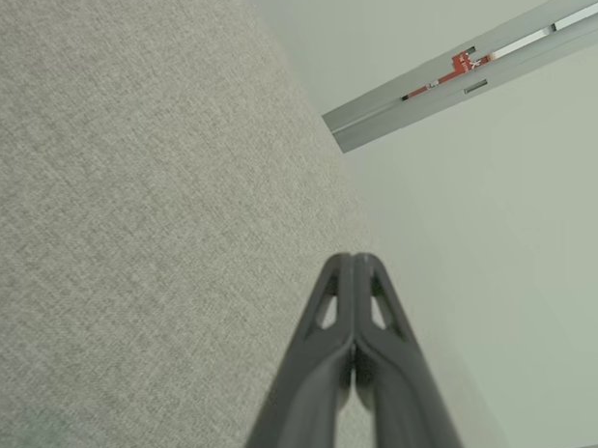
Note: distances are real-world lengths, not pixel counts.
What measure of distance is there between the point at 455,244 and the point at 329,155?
0.531m

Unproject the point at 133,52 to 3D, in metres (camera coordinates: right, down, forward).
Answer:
(-0.077, -0.081, 0.231)

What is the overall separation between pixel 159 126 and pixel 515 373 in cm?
100.2

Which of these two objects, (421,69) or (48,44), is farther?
(421,69)

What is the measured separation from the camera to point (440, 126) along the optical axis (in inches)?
29.03

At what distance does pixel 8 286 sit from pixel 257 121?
0.622 ft

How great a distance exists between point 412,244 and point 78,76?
0.737 metres

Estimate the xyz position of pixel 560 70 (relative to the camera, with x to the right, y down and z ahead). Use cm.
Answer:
(37.5, -22.3, 65.2)

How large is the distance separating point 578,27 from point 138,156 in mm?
651

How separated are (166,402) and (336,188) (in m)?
0.234

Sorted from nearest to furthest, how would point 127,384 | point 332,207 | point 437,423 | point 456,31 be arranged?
point 437,423
point 127,384
point 332,207
point 456,31

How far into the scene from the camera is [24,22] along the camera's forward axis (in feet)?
0.614

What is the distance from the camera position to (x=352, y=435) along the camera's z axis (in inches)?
10.17

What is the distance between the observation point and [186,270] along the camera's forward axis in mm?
210

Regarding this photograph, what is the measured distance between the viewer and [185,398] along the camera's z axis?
18.8cm

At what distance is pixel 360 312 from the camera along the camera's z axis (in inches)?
3.25

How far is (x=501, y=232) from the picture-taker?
0.809m

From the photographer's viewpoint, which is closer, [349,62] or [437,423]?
[437,423]

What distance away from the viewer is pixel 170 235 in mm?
209

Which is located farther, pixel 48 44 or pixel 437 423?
pixel 48 44

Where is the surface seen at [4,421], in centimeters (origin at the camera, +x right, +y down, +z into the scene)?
(-8.4, 5.7, 13.7)

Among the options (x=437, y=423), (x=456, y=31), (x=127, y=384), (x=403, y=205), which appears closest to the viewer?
(x=437, y=423)

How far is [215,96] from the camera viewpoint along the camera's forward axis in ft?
0.909
